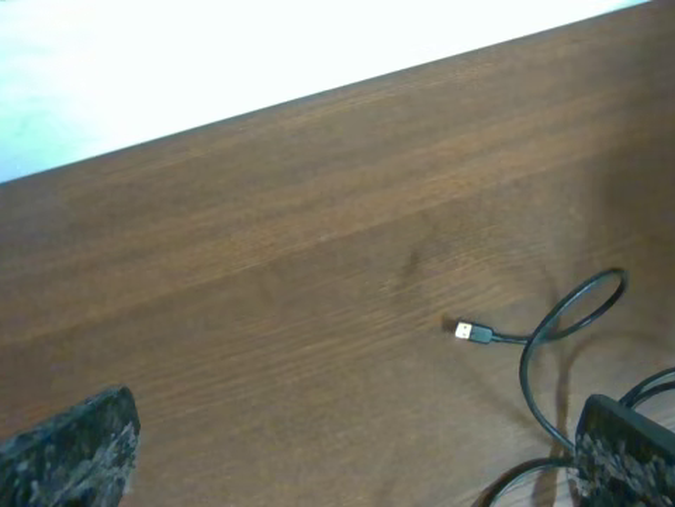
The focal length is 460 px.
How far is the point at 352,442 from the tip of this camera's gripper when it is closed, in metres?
0.301

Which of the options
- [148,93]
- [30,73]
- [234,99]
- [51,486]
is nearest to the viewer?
[51,486]

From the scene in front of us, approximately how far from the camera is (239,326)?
1.307 ft

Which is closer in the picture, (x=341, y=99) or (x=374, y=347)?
(x=374, y=347)

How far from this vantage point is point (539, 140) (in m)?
0.442

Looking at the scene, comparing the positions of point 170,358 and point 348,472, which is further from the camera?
point 170,358

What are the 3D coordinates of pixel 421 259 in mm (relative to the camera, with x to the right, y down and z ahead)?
(76, 6, 411)

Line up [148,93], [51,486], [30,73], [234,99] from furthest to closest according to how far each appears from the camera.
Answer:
[234,99] → [148,93] → [30,73] → [51,486]

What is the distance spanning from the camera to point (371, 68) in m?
0.449

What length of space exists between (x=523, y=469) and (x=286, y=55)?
1.315 ft

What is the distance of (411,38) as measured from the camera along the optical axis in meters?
0.427

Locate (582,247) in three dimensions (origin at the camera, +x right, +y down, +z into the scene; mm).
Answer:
(230, -6, 412)

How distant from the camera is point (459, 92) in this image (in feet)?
1.498

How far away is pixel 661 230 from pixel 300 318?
13.83 inches

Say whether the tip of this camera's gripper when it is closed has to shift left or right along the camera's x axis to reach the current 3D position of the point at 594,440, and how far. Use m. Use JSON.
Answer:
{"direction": "right", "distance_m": 0.046}

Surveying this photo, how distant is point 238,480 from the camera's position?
0.365m

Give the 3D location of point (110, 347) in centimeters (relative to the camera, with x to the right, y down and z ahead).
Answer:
(-19.1, 7.9, 39.6)

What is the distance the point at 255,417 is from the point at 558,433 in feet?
0.827

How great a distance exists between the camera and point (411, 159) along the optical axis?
438mm

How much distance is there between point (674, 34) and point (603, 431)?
57.3cm

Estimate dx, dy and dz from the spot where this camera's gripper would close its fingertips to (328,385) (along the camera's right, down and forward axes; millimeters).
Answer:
(-12, 76, 289)

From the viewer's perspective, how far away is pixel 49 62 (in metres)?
0.333

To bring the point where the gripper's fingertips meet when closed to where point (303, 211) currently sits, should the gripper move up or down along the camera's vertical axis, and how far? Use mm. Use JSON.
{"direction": "up", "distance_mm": 72}

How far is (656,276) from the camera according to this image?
15.86 inches

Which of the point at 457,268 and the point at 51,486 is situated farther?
the point at 457,268

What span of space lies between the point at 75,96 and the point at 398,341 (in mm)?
326

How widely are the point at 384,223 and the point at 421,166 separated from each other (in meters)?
0.068
